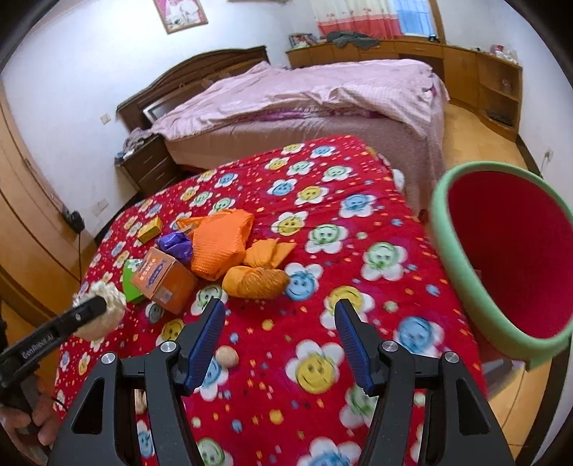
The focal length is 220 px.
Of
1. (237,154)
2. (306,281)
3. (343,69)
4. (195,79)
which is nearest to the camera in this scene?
(306,281)

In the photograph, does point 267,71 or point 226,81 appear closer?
point 226,81

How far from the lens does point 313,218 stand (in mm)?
227

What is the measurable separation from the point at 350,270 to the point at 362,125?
650 millimetres

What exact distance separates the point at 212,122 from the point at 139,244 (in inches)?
43.14

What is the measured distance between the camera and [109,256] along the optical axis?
32.7 cm

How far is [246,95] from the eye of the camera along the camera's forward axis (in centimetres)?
128.2

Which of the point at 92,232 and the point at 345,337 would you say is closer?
the point at 345,337

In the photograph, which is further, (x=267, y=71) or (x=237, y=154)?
(x=267, y=71)

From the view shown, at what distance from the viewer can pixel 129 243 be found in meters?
0.328

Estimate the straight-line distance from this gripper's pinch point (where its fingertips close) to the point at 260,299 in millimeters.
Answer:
59

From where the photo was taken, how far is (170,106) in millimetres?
1642

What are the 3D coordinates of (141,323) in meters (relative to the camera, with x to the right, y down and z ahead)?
(-0.158, 0.088, 0.202)

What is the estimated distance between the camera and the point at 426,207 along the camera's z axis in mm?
661

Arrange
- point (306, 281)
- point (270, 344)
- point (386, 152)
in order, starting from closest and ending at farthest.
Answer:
point (270, 344) < point (306, 281) < point (386, 152)

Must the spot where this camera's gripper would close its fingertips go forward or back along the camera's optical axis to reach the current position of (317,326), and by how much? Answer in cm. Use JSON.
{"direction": "forward", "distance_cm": 2.5}

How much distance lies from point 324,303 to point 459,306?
10.9 centimetres

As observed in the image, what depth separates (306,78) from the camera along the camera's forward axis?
121.7 centimetres

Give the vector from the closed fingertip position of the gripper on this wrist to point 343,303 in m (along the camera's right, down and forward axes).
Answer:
(0.030, -0.008, -0.024)

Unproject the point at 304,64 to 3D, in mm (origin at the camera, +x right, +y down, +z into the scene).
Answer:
(350, -2719, 2501)

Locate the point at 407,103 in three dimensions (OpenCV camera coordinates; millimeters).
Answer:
(392, -445, 503)

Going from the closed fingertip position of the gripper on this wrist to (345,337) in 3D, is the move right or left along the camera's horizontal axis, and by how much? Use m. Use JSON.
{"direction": "right", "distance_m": 0.028}

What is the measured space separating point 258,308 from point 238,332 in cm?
2.7

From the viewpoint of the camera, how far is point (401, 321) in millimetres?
135

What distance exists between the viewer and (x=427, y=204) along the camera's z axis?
25.48 inches

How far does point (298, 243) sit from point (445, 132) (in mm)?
1964

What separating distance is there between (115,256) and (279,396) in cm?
36.6
